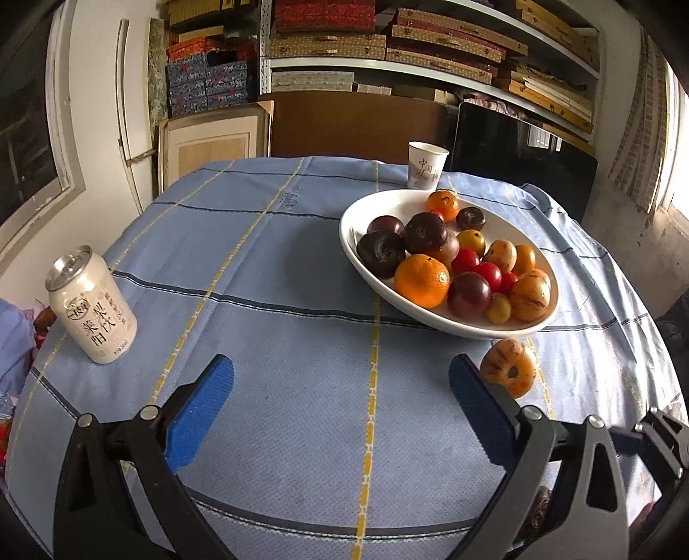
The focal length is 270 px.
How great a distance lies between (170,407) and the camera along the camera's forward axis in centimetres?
6.8

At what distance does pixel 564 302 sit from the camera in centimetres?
25.1

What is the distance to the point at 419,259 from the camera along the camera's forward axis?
0.206 m

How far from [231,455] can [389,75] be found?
1467 millimetres

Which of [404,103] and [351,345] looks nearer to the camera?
[351,345]

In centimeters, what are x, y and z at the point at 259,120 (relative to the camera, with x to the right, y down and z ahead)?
(-38.2, -76.2, 102.5)

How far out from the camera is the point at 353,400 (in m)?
0.169

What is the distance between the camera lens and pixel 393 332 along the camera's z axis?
0.213 metres

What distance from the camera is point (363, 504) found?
0.115m

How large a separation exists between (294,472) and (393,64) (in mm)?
1377

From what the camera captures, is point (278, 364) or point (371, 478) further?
point (278, 364)

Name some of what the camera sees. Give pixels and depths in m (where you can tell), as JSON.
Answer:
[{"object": "white drink can", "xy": [93, 304]}, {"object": "paper cup", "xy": [425, 166], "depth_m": 0.404}, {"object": "white oval plate", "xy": [358, 241], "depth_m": 0.244}]

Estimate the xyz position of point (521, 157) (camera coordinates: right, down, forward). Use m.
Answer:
(0.896, -0.630, 0.980)

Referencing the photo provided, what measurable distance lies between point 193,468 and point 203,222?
1.005 ft

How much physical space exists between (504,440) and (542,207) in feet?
2.066

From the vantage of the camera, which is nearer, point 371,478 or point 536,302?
point 371,478

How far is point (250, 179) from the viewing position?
448 mm

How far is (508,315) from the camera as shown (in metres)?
0.196
